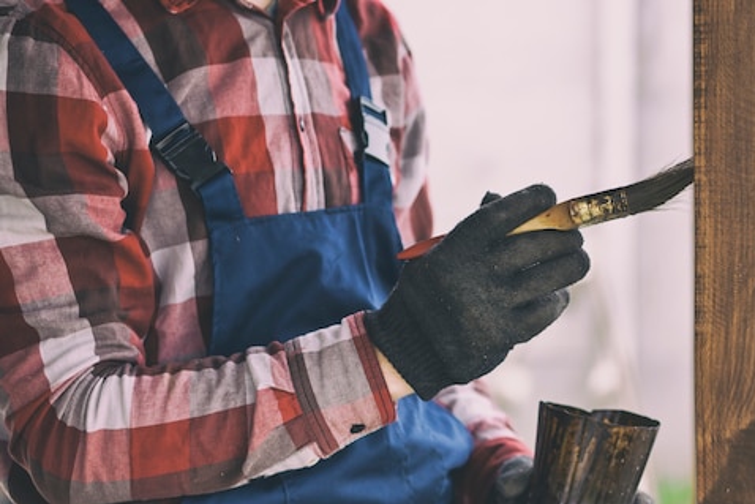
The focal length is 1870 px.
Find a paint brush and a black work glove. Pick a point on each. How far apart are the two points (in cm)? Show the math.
Paint brush: pixel (594, 206), depth ≈ 141.1 cm
Black work glove: pixel (477, 294), depth ≈ 144.7 cm
Difference across the image ≈ 11.0 cm
Depth difference = 144.7 − 141.1 = 3.6 cm
Total distance = √(difference across the image² + depth difference²) = √(11.0² + 3.6²) = 11.6 cm
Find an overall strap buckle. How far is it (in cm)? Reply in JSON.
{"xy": [188, 155], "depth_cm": 150.6}
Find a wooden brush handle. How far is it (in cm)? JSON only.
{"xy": [529, 225], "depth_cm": 145.1}
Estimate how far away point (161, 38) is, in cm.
153.2
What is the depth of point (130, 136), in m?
1.484
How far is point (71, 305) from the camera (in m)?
1.453
